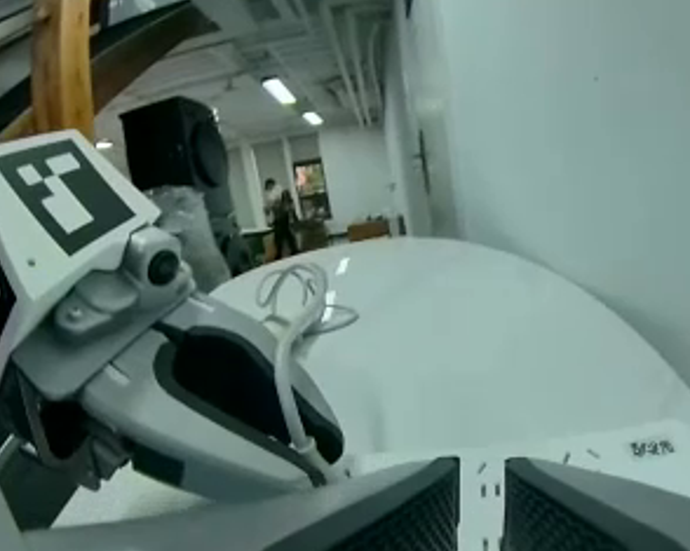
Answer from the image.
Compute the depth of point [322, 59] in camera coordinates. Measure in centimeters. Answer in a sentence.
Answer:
From the viewpoint of this photo, point [322, 59] is 353.4 cm away.
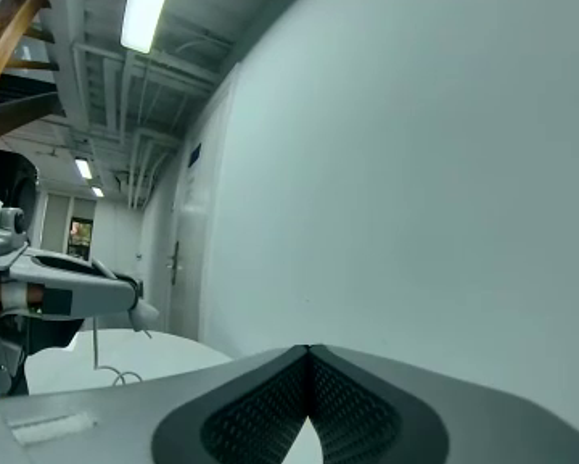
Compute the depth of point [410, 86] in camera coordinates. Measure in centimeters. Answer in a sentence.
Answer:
From the viewpoint of this photo, point [410, 86] is 35.4 cm away.
